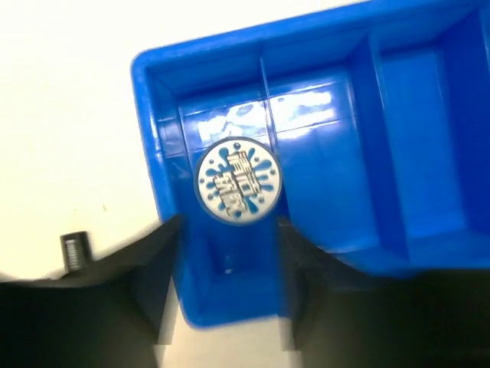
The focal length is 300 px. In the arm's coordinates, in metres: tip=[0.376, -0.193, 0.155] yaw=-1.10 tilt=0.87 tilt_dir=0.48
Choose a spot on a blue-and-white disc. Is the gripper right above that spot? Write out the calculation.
Blue-and-white disc: pixel (239, 182)
Going straight down, the gripper lands at: (233, 208)
Error right in the picture ≈ 0.004 m
Error up in the picture ≈ 0.019 m
Picture right, in the arm's axes = (cos(yaw), sin(yaw)) = (cos(-1.10), sin(-1.10)) = (0.454, -0.891)
Picture up, in the arm's axes = (-sin(yaw), cos(yaw)) = (0.891, 0.454)
Move = error right × picture right + error up × picture up = 0.004 × (0.454, -0.891) + 0.019 × (0.891, 0.454) = (0.019, 0.005) m
Goal = tip + move = (0.376, -0.193) + (0.019, 0.005) = (0.395, -0.188) m
Length of the move = √(0.019² + 0.005²) = 0.01965 m
Lined up (within 0.02 m)? 0.01965 < 0.02, so yes
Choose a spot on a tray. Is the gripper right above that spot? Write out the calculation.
Tray: pixel (429, 153)
Going straight down, the gripper lands at: (233, 208)
Error right in the picture ≈ 0.178 m
Error up in the picture ≈ 0.046 m
Picture right, in the arm's axes = (cos(yaw), sin(yaw)) = (cos(-1.10), sin(-1.10)) = (0.454, -0.891)
Picture up, in the arm's axes = (-sin(yaw), cos(yaw)) = (0.891, 0.454)
Move = error right × picture right + error up × picture up = 0.178 × (0.454, -0.891) + 0.046 × (0.891, 0.454) = (0.122, -0.138) m
Goal = tip + move = (0.376, -0.193) + (0.122, -0.138) = (0.498, -0.331) m
Length of the move = √(0.122² + (-0.138)²) = 0.184 m
Lined up (within 0.02 m)? 0.184 ≥ 0.02, so no
